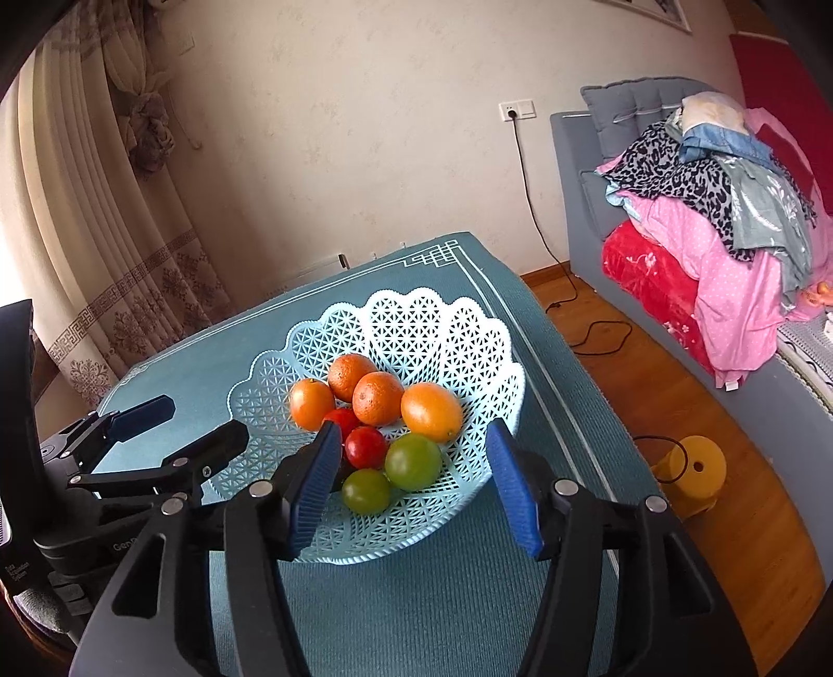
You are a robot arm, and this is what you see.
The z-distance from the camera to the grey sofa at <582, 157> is 113 cm.
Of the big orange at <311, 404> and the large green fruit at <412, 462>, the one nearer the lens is the large green fruit.
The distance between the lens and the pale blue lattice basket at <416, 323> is 26 cm.
